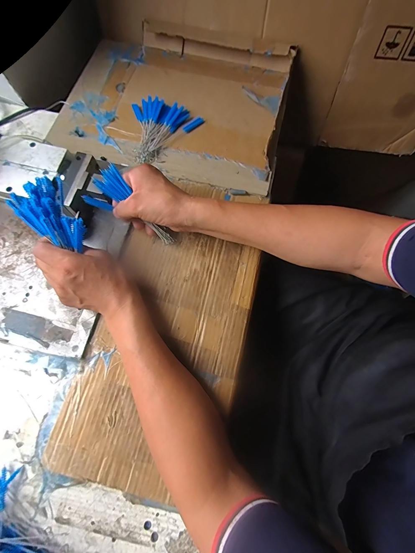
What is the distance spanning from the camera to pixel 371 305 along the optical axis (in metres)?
0.44

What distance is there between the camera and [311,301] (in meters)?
0.47

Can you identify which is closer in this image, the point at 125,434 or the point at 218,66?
the point at 125,434

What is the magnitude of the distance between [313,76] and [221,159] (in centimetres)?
31.1

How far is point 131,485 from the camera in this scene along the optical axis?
1.013 feet

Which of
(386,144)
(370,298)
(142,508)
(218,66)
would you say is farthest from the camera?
(386,144)

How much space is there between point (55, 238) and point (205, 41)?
519 mm

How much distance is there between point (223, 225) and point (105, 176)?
183mm

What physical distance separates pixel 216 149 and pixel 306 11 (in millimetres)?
318

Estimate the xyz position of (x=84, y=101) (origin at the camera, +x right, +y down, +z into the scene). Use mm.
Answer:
(-237, -337, 479)

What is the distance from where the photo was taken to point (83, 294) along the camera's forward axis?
30.7cm

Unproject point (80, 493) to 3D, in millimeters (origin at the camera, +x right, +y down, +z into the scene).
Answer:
(-158, 270, 308)

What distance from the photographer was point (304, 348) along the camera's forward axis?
46.3 centimetres

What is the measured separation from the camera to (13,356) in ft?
1.16

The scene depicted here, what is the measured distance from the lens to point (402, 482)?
0.19 m

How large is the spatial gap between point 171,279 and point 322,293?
0.28 m

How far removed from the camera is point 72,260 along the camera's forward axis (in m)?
0.29

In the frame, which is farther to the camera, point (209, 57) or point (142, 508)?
point (209, 57)

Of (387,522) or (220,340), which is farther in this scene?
(220,340)

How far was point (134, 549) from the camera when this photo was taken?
294 millimetres

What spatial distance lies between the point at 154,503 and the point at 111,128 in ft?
1.91

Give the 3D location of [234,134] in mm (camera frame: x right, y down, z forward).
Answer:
(50, -260, 455)

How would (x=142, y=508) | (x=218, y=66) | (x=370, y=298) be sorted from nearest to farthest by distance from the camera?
(x=142, y=508), (x=370, y=298), (x=218, y=66)
